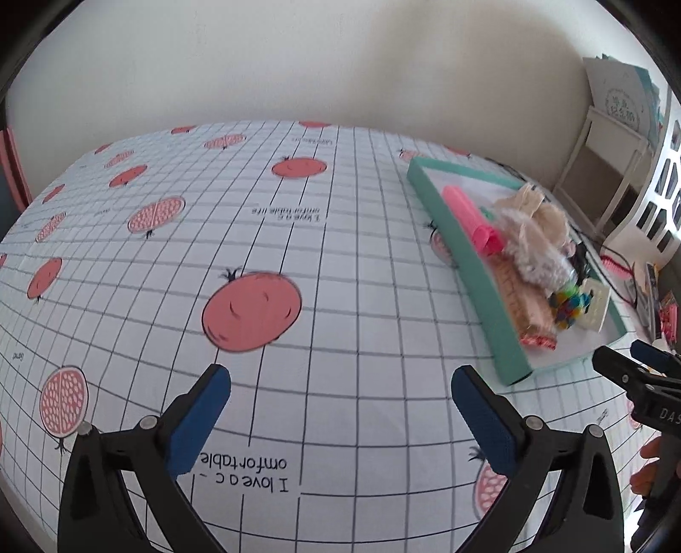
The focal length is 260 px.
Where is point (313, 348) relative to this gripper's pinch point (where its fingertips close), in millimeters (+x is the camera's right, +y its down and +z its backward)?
(-16, 0, -30)

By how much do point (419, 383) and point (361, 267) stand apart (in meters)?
0.10

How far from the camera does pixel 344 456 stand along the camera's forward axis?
0.12 metres

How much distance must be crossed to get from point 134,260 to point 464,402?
0.882 ft

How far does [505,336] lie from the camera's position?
15.6 centimetres

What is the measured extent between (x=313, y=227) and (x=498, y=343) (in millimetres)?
184

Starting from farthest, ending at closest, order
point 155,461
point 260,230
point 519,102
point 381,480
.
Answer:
point 519,102 > point 260,230 > point 381,480 > point 155,461

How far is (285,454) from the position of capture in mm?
119

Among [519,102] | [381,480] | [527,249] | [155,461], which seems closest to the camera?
[155,461]

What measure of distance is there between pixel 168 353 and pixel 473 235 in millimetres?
283

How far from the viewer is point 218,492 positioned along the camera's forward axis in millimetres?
98

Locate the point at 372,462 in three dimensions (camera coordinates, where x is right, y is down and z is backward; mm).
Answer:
(18, 92, -120)

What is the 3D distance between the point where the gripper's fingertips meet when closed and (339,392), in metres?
0.03

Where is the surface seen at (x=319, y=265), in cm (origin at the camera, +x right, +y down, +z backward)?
(-1.6, -2.2, -20.4)

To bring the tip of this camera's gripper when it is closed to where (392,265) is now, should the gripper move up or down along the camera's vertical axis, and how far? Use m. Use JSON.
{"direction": "up", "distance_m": 0.058}

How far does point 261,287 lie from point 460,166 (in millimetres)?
321

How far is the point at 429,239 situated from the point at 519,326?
0.12m

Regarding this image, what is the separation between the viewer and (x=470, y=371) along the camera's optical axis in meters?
0.10

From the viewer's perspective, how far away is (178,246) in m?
0.20

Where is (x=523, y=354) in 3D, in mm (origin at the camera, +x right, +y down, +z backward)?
(120, 40, -136)

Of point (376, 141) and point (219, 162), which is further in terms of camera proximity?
point (376, 141)

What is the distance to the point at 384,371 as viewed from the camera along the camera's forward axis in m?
0.15

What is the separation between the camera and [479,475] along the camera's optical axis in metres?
0.11

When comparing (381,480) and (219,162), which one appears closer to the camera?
(381,480)

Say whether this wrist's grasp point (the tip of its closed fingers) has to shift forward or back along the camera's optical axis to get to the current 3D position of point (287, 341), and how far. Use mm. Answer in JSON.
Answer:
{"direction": "forward", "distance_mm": 31}

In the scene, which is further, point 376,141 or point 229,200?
point 376,141

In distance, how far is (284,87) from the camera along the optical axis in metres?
0.42
